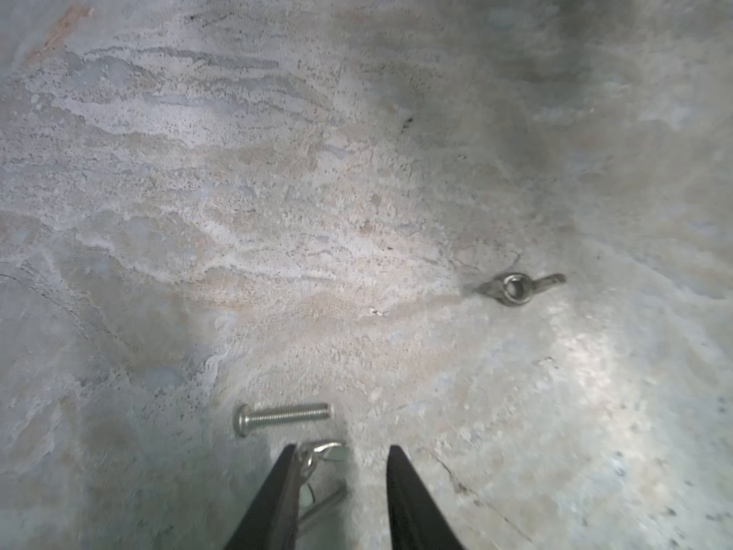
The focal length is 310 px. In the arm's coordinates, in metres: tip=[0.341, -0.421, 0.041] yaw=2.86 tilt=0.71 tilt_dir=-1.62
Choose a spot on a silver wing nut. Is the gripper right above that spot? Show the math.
Silver wing nut: pixel (326, 448)
Spot straight below the gripper: (359, 428)
Gap right in the image ≈ -0.013 m
Gap up in the image ≈ -0.007 m
Image right, in the arm's axes = (cos(yaw), sin(yaw)) = (cos(2.86), sin(2.86)) = (-0.961, 0.278)
Image up, in the arm's axes = (-sin(yaw), cos(yaw)) = (-0.278, -0.961)
Move = gap right · image right + gap up · image up = -0.013 · (-0.961, 0.278) + (-0.007) · (-0.278, -0.961) = (0.014, 0.003) m
Goal = tip + move = (0.341, -0.421) + (0.014, 0.003) = (0.355, -0.418) m
Distance to move = √(0.014² + 0.003²) = 0.014 m
Lined up (within 0.02 m)? 0.014 < 0.02, so yes
